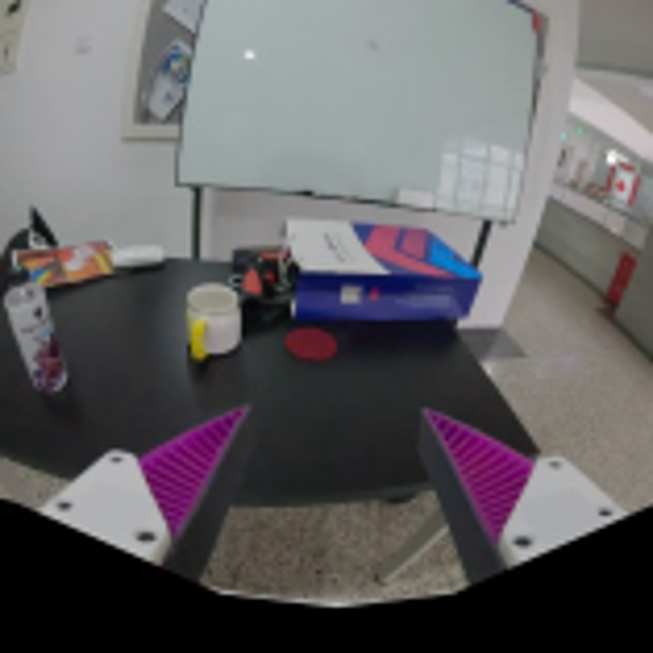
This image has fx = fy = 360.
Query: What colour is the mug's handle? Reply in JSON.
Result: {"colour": "yellow"}
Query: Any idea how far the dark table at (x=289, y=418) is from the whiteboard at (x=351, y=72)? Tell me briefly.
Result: Estimated: 0.98 m.
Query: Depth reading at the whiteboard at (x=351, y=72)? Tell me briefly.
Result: Looks like 0.90 m.
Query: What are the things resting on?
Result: A black table
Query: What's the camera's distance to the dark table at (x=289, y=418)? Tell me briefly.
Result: Roughly 0.49 m from the viewpoint.
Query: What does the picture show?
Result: A gripper with two purple-ribbed fingers faces a black table holding a mug, a can-like container, a red disc and a large blue box, with a whiteboard behind.
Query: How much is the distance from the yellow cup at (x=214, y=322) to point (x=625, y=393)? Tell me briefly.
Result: Roughly 2.69 m in a straight line.
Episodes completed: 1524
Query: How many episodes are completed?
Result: 1524 episodes
